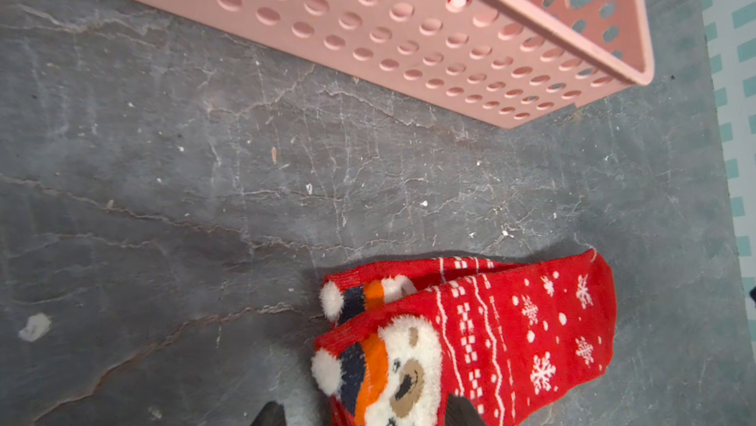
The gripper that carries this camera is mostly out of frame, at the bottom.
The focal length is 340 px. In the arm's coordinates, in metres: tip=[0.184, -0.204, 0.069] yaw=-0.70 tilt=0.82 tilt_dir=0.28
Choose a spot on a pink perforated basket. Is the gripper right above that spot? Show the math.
Pink perforated basket: at (400, 15)
Spot straight below the gripper: (293, 381)
Offset right in the image ≈ 0.020 m
Offset up in the image ≈ 0.137 m
Image right, in the arm's axes = (cos(yaw), sin(yaw)) = (cos(-0.70), sin(-0.70)) = (0.765, -0.644)
Image up, in the arm's axes = (-sin(yaw), cos(yaw)) = (0.644, 0.765)
Move = offset right * image right + offset up * image up = 0.020 * (0.765, -0.644) + 0.137 * (0.644, 0.765) = (0.104, 0.092) m
Target = tip + move = (0.184, -0.204) + (0.104, 0.092) = (0.288, -0.112) m
Distance to move = sqrt(0.104^2 + 0.092^2) = 0.139 m
Lined up (within 0.02 m)? 0.139 >= 0.02, so no
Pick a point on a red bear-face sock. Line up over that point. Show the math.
Red bear-face sock: at (503, 336)
Spot straight below the gripper: (293, 381)
Offset right in the image ≈ 0.119 m
Offset up in the image ≈ 0.013 m
Image right, in the arm's axes = (cos(yaw), sin(yaw)) = (cos(-0.70), sin(-0.70)) = (0.765, -0.644)
Image up, in the arm's axes = (-sin(yaw), cos(yaw)) = (0.644, 0.765)
Move = offset right * image right + offset up * image up = 0.119 * (0.765, -0.644) + 0.013 * (0.644, 0.765) = (0.099, -0.067) m
Target = tip + move = (0.184, -0.204) + (0.099, -0.067) = (0.283, -0.271) m
Distance to move = sqrt(0.099^2 + (-0.067)^2) = 0.120 m
Already lined up (within 0.02 m)? 0.120 >= 0.02, so no
